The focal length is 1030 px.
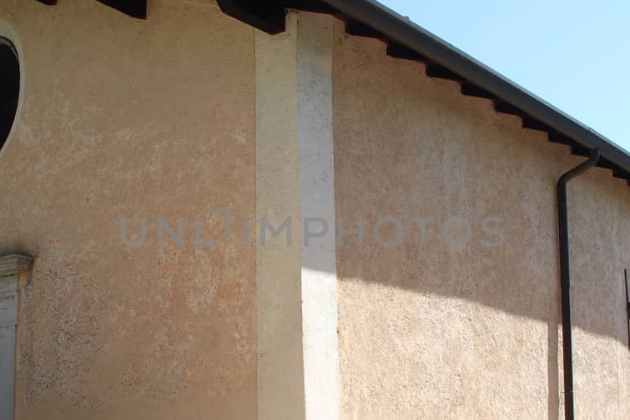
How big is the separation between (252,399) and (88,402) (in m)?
1.54

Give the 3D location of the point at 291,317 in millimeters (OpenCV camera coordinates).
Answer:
(-141, 642, 6184)

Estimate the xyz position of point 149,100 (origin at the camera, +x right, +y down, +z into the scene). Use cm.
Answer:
(-117, -77, 730)

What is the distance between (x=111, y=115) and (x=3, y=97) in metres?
1.92

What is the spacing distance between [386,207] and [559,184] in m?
2.58

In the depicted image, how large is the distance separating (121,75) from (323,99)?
5.83ft

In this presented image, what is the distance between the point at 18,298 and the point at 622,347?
554cm

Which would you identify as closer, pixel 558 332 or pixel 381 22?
pixel 381 22

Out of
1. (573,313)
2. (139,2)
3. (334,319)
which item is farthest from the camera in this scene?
(573,313)

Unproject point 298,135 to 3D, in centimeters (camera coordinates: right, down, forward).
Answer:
(-10, -46, 637)

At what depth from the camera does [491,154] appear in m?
8.18

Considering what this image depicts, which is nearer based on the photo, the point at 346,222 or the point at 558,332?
the point at 346,222

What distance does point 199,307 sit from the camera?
6732 millimetres

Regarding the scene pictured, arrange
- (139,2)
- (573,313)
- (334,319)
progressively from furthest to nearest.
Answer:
1. (573,313)
2. (139,2)
3. (334,319)

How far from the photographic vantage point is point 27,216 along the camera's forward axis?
26.2ft

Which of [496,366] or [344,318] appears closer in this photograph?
[344,318]

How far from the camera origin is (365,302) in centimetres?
664

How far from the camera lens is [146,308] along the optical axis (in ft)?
23.0

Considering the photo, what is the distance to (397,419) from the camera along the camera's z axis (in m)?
6.73

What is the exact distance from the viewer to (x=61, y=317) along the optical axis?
7528 millimetres

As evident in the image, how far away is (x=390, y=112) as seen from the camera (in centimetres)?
717

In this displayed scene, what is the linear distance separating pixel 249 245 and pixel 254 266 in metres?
0.14

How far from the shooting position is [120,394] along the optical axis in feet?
23.1
